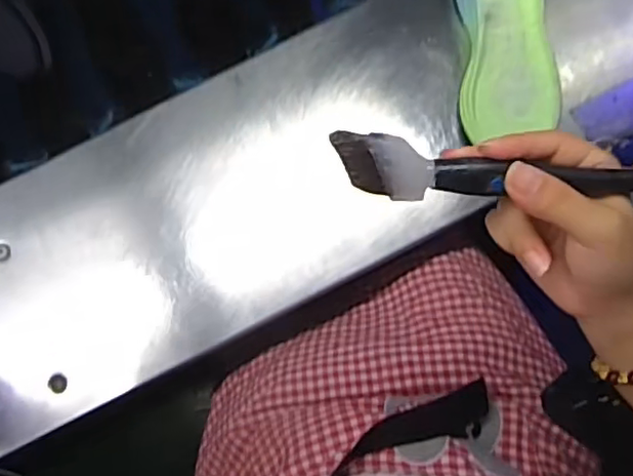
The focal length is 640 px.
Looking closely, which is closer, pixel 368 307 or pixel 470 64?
pixel 470 64

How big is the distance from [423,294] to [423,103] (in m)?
0.193

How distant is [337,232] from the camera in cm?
148.4

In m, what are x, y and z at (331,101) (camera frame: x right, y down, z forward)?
(0.015, -0.135, 0.631)

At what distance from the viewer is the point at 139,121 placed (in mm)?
633

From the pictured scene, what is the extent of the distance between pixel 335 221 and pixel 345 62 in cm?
85.2

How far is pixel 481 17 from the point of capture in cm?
59.6

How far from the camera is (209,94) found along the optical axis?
0.630 m

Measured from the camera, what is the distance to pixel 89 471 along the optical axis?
45.26 inches

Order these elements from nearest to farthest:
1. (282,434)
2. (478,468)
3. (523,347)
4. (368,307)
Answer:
(478,468) < (282,434) < (523,347) < (368,307)

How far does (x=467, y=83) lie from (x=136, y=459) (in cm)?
96.2

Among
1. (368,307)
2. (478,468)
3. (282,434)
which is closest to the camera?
(478,468)

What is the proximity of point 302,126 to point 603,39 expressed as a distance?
1.029 ft

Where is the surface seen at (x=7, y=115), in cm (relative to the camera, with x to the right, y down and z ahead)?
(-33.6, -13.3, 68.9)

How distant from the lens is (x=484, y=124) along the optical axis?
0.597m

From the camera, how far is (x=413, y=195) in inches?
12.78

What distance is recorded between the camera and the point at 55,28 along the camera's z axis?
2.261ft

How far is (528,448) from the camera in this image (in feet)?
1.748

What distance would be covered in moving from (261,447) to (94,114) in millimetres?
396

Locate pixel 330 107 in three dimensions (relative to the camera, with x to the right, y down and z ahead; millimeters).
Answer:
(14, -129, 630)

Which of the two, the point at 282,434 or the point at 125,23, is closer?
the point at 282,434

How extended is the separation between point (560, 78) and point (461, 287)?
0.228 metres

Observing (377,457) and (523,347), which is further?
(523,347)
